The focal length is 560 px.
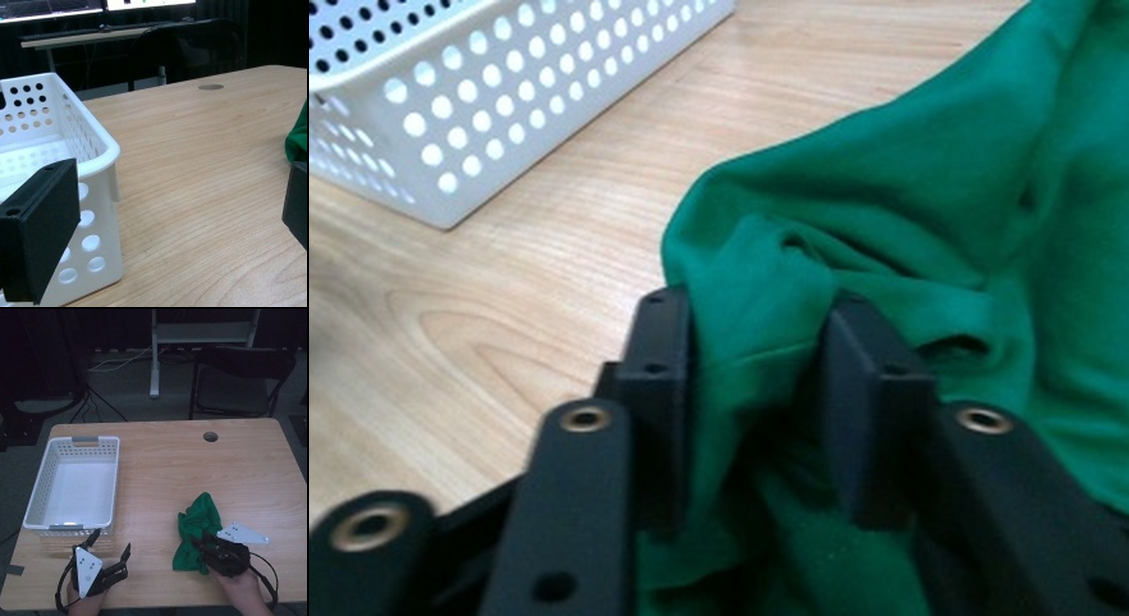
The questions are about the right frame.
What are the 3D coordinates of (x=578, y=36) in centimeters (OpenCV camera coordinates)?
(-7.4, -14.2, 28.9)

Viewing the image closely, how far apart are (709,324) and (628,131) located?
0.802 feet

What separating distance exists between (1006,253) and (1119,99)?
0.140 ft

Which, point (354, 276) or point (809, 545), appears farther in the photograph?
point (354, 276)

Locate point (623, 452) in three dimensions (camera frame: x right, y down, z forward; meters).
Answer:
(-0.011, 0.016, 0.061)

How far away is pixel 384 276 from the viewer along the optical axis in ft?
0.830

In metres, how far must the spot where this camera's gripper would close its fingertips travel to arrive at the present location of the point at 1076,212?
0.080

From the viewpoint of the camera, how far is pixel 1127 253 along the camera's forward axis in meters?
0.115

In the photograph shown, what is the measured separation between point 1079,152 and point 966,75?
0.136 ft

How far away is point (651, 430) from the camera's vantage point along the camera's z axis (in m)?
0.072

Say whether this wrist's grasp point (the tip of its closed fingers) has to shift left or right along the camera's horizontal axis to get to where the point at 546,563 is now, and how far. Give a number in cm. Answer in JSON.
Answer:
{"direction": "left", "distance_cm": 1.8}

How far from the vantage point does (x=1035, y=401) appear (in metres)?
0.125

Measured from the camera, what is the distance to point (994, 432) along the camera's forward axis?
0.066 meters

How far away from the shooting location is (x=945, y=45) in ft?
1.040

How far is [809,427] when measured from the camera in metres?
0.094

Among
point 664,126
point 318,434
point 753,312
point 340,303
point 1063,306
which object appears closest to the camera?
point 753,312

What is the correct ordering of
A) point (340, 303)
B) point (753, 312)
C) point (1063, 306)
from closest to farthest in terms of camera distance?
point (753, 312) < point (1063, 306) < point (340, 303)

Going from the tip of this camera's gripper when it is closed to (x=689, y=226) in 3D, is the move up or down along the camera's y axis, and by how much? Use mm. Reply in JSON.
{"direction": "up", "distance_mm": 21}

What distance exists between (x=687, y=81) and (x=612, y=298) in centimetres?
18.2

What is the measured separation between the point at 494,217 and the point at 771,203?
0.206m

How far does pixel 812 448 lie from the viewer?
0.094 metres

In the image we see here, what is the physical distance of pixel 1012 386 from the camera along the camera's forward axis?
107 millimetres

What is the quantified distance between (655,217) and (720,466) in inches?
7.15

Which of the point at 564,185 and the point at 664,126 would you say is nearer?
the point at 564,185

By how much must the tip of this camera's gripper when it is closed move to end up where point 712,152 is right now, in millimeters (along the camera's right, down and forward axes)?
(-7, -84, 166)

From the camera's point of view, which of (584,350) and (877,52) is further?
(877,52)

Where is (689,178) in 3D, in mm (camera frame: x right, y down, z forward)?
(-14, -62, 265)
